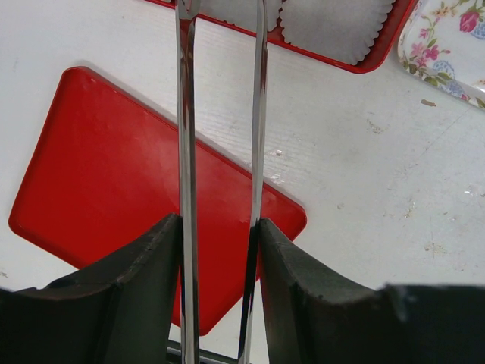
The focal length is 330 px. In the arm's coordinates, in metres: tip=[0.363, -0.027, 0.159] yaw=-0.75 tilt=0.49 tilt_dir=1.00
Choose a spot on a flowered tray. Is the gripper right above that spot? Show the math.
Flowered tray: pixel (476, 43)
Where the gripper would land: (243, 138)
Gap right in the picture ≈ 0.168 m
Gap up in the picture ≈ 0.076 m
Picture right, in the arm's axes = (cos(yaw), sin(yaw)) = (cos(-0.75), sin(-0.75)) = (0.732, -0.682)
Picture up, in the arm's axes = (-sin(yaw), cos(yaw)) = (0.682, 0.732)
Move = gap right * picture right + gap up * picture up = 0.168 * (0.732, -0.682) + 0.076 * (0.682, 0.732) = (0.175, -0.059) m
Goal = tip + move = (0.363, -0.027) + (0.175, -0.059) = (0.538, -0.086) m
Distance to move = sqrt(0.175^2 + (-0.059)^2) = 0.185 m
Lined up (within 0.02 m)? 0.185 >= 0.02, so no
